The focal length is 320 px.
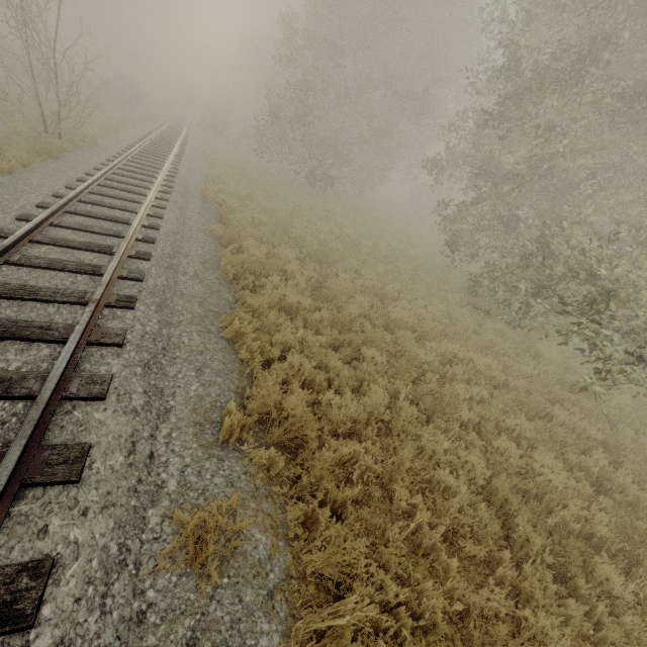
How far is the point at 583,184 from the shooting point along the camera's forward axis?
35.4 ft

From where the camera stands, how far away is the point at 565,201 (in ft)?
35.9

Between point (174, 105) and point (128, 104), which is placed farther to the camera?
point (174, 105)

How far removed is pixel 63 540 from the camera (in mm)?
2486

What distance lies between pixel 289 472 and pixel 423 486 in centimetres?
187

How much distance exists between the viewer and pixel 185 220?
32.8ft

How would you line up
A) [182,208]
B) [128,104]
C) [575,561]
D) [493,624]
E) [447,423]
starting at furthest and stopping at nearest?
[128,104], [182,208], [447,423], [575,561], [493,624]

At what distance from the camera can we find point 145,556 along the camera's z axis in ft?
8.80

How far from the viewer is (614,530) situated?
4.75 meters

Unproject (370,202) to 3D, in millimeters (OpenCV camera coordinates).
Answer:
(4530, -11641, 31172)

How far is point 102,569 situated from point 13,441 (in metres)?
1.34

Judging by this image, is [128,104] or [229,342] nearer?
[229,342]

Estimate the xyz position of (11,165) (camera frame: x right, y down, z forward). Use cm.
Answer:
(-913, -463, 947)

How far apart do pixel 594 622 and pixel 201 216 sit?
40.5 feet

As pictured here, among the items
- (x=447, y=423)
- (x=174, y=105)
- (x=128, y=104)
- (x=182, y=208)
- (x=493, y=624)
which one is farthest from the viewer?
(x=174, y=105)

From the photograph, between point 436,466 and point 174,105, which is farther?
point 174,105

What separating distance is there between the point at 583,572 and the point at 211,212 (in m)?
12.8

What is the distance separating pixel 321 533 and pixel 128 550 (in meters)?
1.95

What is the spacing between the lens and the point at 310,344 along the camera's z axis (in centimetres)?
693

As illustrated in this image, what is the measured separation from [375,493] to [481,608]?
5.01ft

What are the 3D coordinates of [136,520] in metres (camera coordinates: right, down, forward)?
(-1.64, 1.73, 2.85)

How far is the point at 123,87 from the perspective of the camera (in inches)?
1366

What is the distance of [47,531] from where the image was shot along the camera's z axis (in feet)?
8.22
